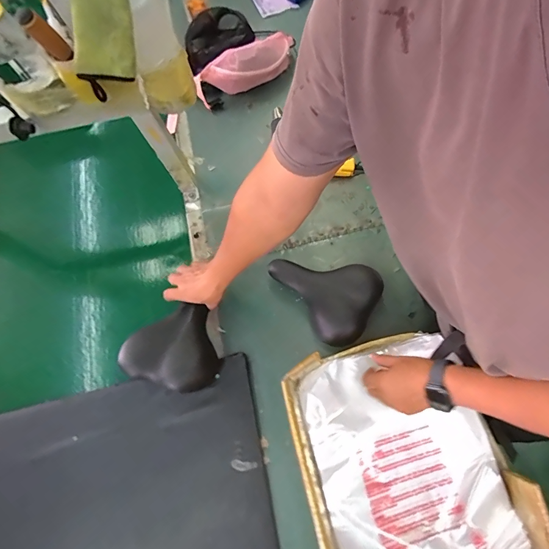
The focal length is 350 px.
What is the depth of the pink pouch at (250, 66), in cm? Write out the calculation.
Edge pixels: (196, 92), (295, 43)
Real size ≈ 31.3 cm
Size in the image = √((295 - 196)² + (92 - 43)²) = 110 px
Distance = focal length · real size / size in the image = 350 · 31.3 / 110 = 99.6 cm
